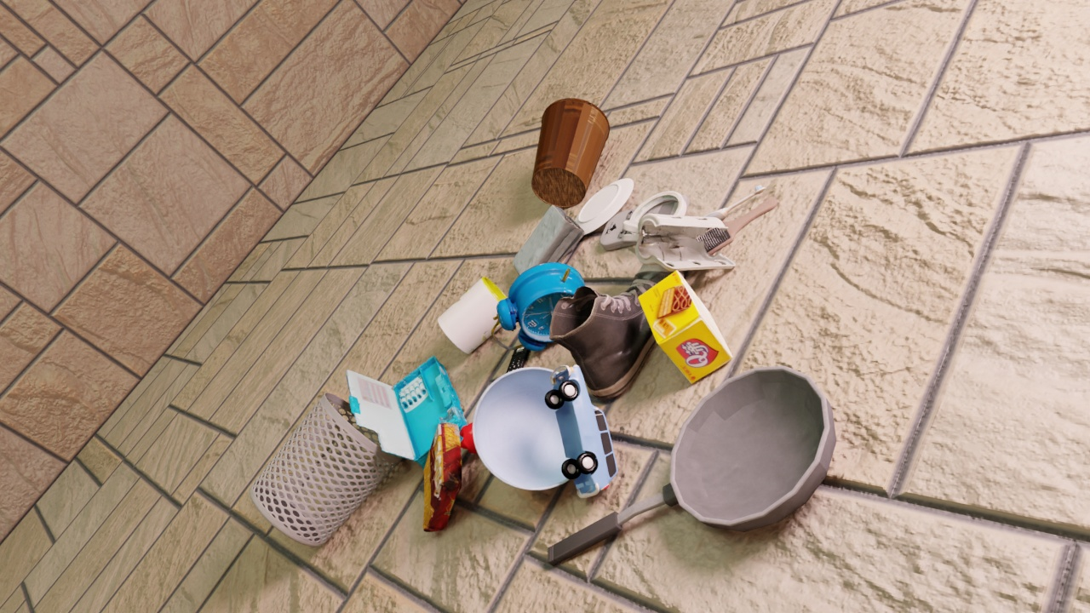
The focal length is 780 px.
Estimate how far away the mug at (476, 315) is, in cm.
129.5
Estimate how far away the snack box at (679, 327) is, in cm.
94.0
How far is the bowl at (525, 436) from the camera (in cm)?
96.7
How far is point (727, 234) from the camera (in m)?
1.067
